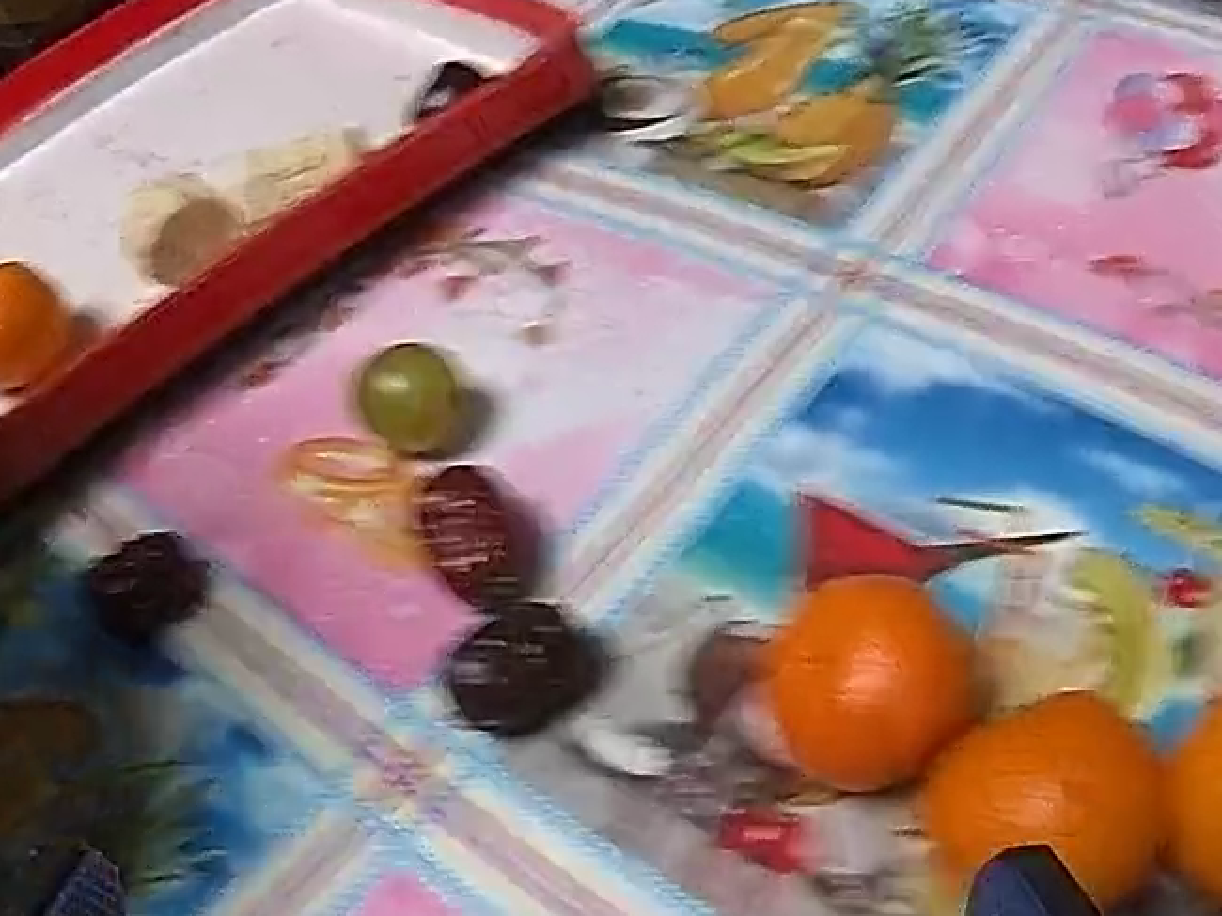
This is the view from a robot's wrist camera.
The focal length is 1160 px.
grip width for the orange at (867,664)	0.03 m
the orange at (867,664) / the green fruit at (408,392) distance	0.12 m
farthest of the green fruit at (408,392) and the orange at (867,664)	the green fruit
